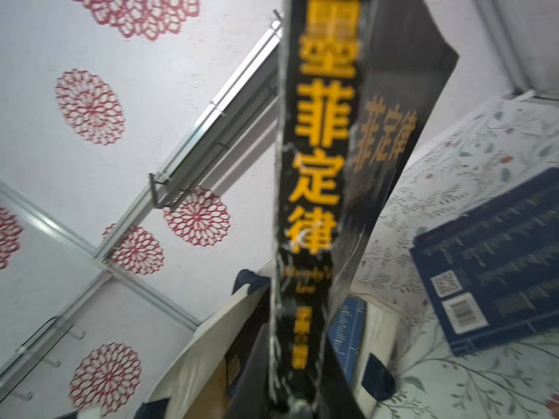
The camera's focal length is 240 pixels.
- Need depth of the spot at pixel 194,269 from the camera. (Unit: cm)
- It's roughly 85.7 cm from the lens.
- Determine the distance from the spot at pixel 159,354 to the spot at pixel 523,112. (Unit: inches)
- Best guess: 45.2 in.
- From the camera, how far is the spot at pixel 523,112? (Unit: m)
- Estimated at 0.395 m.
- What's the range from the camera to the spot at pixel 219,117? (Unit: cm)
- Looks like 56.2 cm.
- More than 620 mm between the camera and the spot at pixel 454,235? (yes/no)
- no
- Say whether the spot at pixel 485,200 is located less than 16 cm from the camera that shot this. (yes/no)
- no
